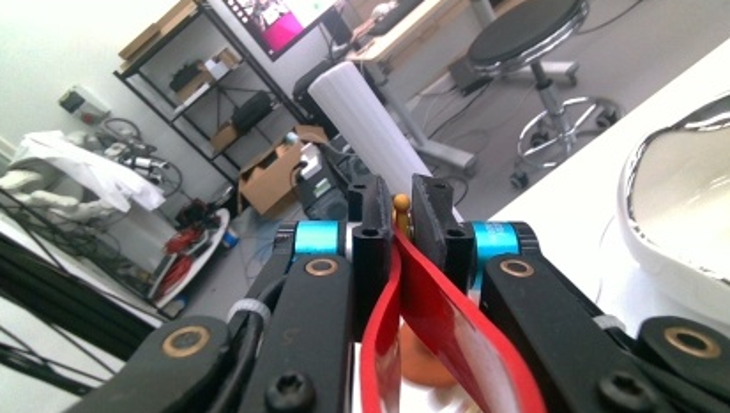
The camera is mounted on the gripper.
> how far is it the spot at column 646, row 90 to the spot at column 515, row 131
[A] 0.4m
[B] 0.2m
A
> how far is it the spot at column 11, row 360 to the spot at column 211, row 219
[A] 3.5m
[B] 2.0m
B
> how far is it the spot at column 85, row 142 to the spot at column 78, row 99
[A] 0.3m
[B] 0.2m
A
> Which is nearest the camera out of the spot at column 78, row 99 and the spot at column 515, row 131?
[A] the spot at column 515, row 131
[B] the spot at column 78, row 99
A
